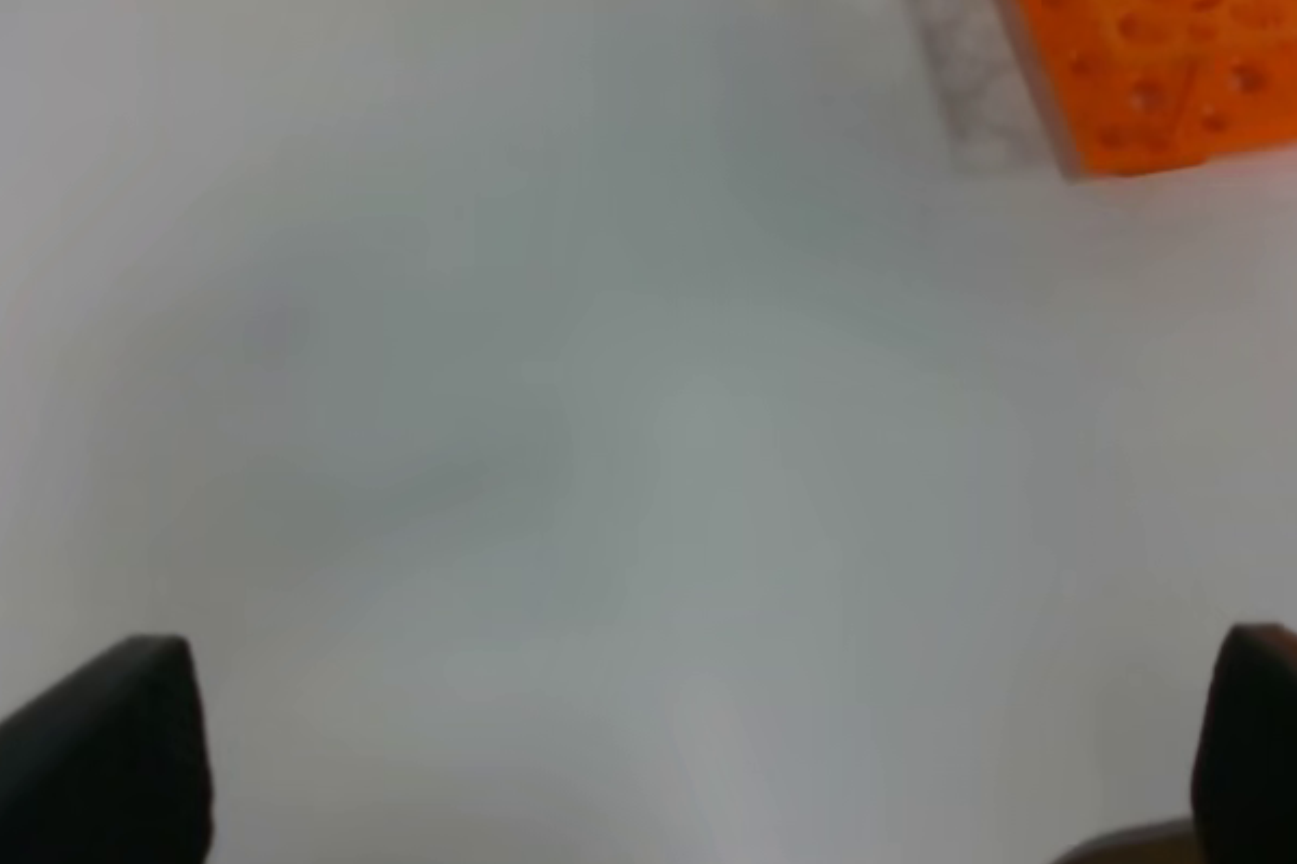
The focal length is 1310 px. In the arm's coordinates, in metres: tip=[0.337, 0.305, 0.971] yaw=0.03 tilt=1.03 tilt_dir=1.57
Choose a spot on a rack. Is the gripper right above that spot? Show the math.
Rack: at (1181, 5)
Going straight down, the gripper lands: below the image
Gap right in the image ≈ 0.148 m
Gap up in the image ≈ 0.261 m
Image right, in the arm's axes = (cos(yaw), sin(yaw)) = (cos(0.03), sin(0.03)) = (1.000, 0.030)
Image up, in the arm's axes = (-sin(yaw), cos(yaw)) = (-0.030, 1.000)
Move = gap right × image right + gap up × image up = 0.148 × (1.000, 0.030) + 0.261 × (-0.030, 1.000) = (0.140, 0.265) m
Target = tip + move = (0.337, 0.305) + (0.140, 0.265) = (0.477, 0.570) m
Distance to move = √(0.140² + 0.265²) = 0.300 m
Lined up (within 0.02 m)? 0.300 ≥ 0.02, so no
